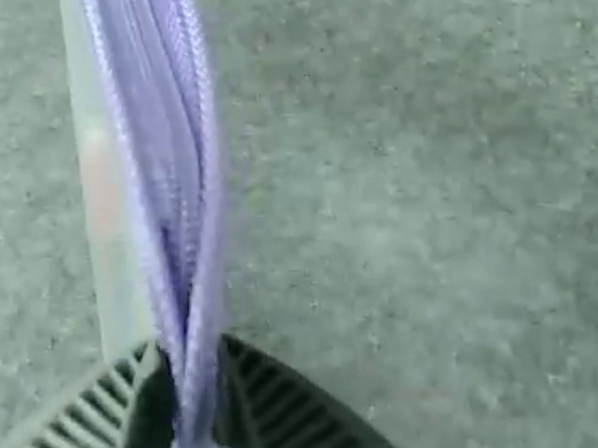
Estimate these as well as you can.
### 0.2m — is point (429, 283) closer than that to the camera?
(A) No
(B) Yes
A

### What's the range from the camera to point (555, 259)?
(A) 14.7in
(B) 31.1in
A

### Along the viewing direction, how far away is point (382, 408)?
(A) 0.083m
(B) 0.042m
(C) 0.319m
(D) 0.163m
C

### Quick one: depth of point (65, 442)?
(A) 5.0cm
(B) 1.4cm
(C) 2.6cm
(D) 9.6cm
D

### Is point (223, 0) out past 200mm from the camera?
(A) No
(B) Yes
B

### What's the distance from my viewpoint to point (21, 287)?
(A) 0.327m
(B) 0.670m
A

